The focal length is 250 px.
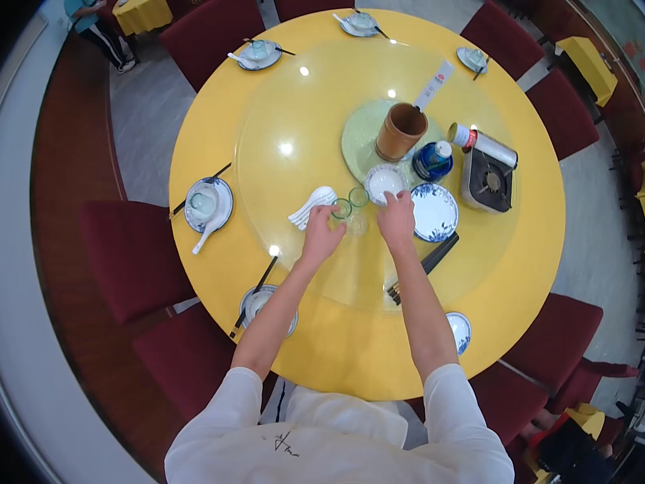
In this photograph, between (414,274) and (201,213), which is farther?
(201,213)

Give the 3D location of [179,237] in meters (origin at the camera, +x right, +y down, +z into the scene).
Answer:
(-0.434, -0.013, 0.667)

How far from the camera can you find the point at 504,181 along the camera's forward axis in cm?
59.2

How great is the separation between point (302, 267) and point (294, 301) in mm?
64

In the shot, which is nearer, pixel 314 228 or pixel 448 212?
pixel 314 228

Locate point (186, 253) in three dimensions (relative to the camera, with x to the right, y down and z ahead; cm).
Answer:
(-40.6, 3.5, 66.6)

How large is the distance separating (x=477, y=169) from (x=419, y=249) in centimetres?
29.1

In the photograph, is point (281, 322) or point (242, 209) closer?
point (281, 322)

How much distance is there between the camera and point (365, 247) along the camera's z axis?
26.16 inches

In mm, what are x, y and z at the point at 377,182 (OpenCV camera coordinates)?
(137, -149, 602)

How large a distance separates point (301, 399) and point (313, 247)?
1.403 ft

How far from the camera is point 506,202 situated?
1.840 feet

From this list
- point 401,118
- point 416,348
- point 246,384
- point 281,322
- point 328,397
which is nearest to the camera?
point 246,384

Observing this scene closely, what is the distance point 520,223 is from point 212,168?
3.326 feet

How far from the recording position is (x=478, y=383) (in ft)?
2.12

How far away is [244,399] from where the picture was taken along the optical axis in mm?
287

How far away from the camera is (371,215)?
67.0 centimetres

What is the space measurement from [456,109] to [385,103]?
0.32 m

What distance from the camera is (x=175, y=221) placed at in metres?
0.66

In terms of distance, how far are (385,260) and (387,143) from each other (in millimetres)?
316

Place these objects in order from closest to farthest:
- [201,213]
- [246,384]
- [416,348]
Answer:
[246,384], [416,348], [201,213]

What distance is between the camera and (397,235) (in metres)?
0.50

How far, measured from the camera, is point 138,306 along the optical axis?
59.6 cm
